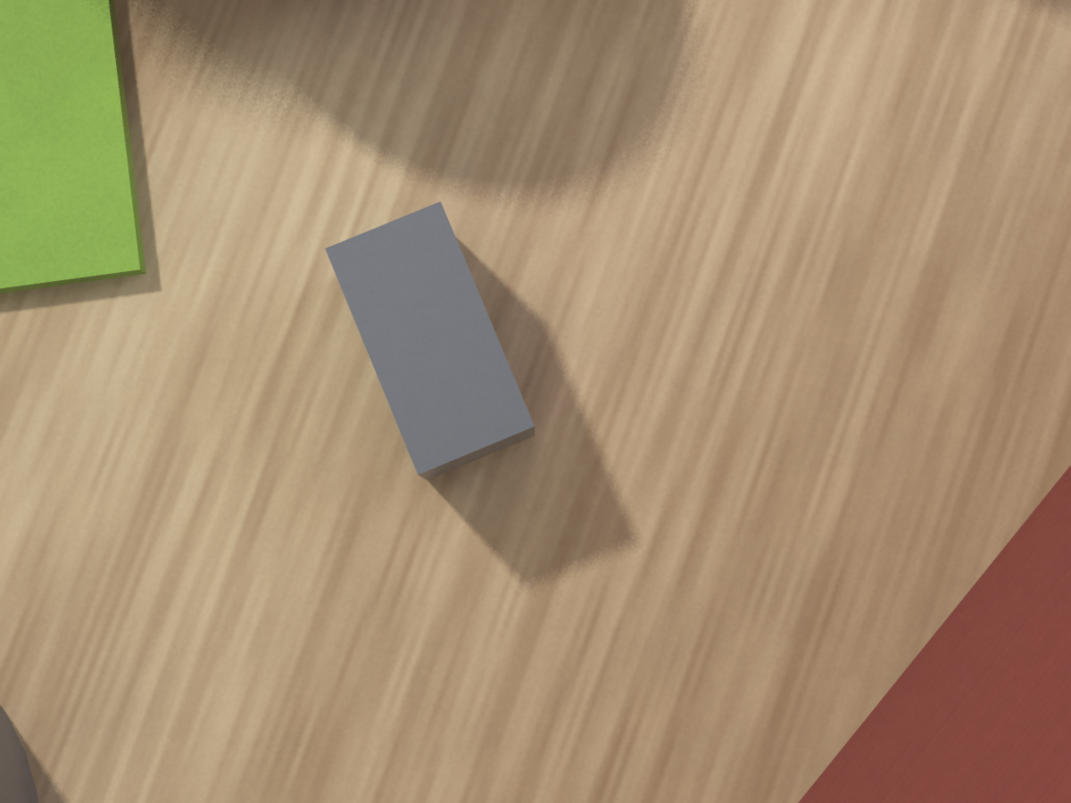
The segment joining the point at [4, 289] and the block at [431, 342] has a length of 8 cm.
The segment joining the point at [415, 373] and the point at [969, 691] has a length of 10 cm.
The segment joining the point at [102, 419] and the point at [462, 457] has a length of 7 cm.
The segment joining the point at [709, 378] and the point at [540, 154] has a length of 5 cm.
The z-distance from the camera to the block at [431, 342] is 26 cm.
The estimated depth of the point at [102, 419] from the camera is 29 cm.
